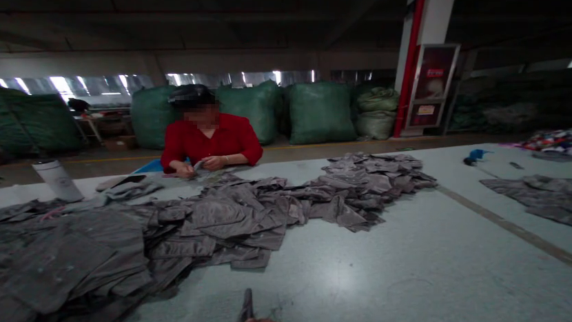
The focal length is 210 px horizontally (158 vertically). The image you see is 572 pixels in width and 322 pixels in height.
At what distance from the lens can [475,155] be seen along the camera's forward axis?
1061mm

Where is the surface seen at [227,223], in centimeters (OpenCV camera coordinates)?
(-15.9, 22.7, 58.6)

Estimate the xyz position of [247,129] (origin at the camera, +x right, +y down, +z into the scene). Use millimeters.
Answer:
(-212, -238, 1227)

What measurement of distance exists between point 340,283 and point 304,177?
62.6 cm

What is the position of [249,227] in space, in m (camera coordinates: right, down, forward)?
(-0.100, 0.241, 0.581)

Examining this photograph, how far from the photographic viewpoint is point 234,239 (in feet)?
1.783

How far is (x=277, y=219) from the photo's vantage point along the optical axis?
0.615 metres

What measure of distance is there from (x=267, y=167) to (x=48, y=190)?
3.025 ft

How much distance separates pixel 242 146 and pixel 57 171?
0.737 m

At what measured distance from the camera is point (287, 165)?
1170 millimetres

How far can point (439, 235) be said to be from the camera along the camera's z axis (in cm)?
52.4

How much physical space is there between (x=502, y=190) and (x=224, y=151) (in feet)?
4.227

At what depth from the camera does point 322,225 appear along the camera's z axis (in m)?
0.611

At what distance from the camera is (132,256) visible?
0.425 meters

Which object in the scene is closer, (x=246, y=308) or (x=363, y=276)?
(x=246, y=308)

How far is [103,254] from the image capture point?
42.7cm

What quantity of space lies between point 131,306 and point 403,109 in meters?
5.337

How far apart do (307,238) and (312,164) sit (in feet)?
2.180

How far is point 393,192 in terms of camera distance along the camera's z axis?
715mm
